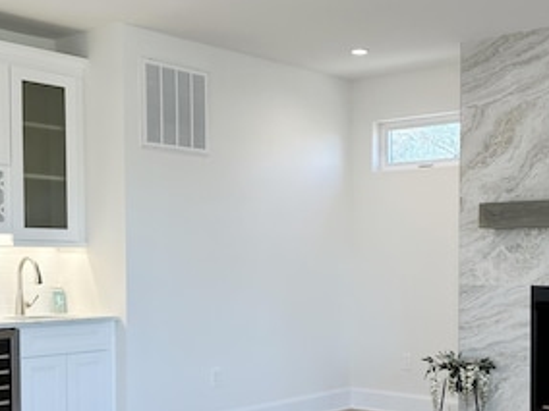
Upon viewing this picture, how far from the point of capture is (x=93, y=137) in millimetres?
5501

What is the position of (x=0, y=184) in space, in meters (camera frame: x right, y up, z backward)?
(-1.60, 0.11, -5.09)

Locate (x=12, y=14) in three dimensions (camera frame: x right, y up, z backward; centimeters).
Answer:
(-155, 113, -525)

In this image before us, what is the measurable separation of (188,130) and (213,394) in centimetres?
182

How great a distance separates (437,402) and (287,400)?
1176mm

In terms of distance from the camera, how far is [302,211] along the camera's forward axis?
648cm

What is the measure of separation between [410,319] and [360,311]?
502mm

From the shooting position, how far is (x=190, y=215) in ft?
18.6

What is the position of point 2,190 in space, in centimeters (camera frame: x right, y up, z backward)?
(-160, 8, -510)

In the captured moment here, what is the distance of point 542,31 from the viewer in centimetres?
527

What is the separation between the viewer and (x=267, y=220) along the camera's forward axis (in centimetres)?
620

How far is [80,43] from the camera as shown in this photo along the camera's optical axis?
566 centimetres

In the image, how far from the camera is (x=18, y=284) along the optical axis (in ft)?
17.7

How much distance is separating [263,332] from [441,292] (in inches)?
55.0

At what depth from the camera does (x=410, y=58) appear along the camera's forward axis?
6.15m

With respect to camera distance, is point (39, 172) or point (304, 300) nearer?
point (39, 172)

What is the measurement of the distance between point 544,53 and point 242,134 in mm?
2162

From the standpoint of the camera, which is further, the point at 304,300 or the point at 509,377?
the point at 304,300

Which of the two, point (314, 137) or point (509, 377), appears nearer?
point (509, 377)

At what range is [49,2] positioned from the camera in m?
4.98

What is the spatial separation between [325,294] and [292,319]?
44cm
